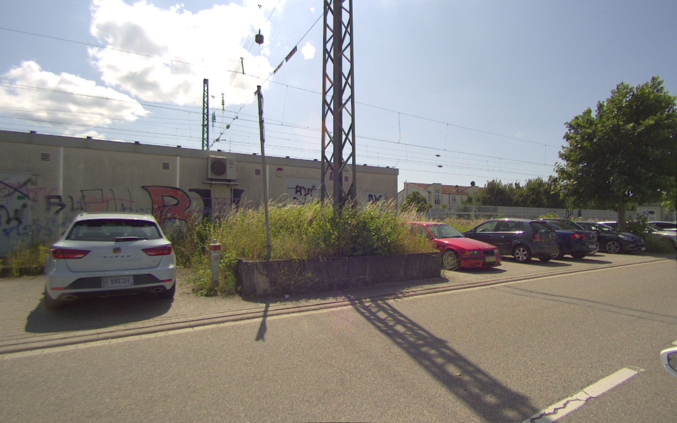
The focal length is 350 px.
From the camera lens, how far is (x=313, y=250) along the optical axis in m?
6.81

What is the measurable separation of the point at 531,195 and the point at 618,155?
41375 mm

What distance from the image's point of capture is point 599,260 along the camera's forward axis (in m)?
12.1

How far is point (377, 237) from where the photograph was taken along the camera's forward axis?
7.44 meters

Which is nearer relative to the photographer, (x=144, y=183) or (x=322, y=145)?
(x=322, y=145)

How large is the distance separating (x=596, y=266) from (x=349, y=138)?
8831 millimetres

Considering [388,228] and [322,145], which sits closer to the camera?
[388,228]

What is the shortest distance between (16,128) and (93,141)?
1715mm

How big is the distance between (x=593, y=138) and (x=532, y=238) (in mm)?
9620

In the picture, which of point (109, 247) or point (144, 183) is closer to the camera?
point (109, 247)

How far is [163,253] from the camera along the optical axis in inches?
212

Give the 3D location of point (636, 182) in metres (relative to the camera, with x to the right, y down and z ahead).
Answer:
(14.40, -1.46, 16.93)

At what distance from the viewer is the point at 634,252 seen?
49.9ft

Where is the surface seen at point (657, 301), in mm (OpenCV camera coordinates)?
(5758, 1533, 6316)

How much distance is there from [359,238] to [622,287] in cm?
594

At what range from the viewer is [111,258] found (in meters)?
4.90

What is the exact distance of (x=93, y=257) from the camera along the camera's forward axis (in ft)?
15.6

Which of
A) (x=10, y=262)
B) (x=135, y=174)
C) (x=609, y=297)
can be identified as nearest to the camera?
(x=609, y=297)

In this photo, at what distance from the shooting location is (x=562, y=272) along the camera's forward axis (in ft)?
31.5

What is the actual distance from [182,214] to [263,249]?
19.7 feet

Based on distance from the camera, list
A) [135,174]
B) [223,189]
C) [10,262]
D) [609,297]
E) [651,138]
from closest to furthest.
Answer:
1. [609,297]
2. [10,262]
3. [135,174]
4. [223,189]
5. [651,138]

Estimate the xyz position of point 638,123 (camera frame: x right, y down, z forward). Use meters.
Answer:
(14.04, -4.11, 16.42)

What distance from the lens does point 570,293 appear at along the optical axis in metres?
6.92
